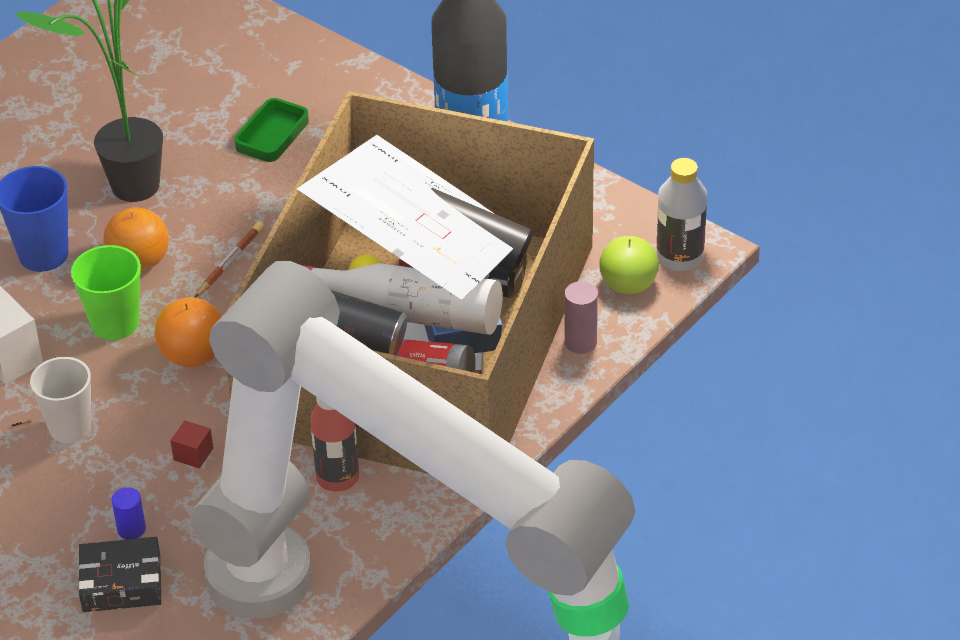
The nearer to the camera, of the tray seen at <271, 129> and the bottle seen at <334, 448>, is the bottle.
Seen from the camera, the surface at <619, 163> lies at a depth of 4.50 meters.
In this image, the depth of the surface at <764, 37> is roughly 4.74 meters.
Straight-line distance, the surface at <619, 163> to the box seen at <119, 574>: 2.02 meters.
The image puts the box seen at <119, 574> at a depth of 2.66 meters.
